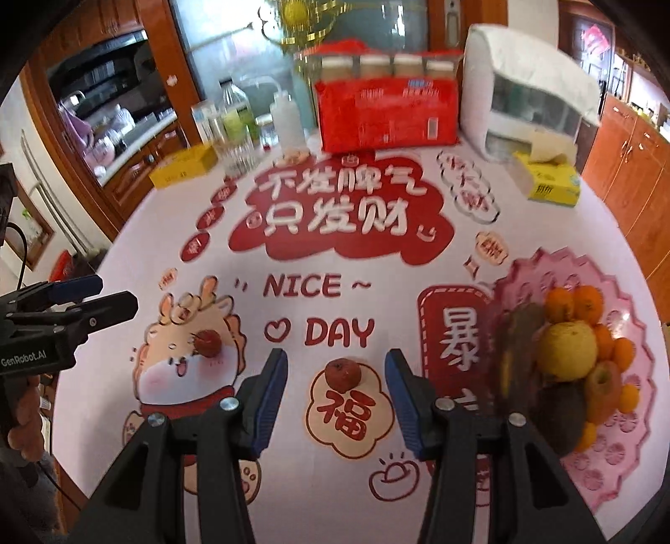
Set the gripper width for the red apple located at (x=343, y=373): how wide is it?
32 millimetres.
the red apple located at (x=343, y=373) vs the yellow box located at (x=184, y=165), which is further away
The yellow box.
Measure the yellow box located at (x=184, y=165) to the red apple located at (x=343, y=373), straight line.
580 millimetres.
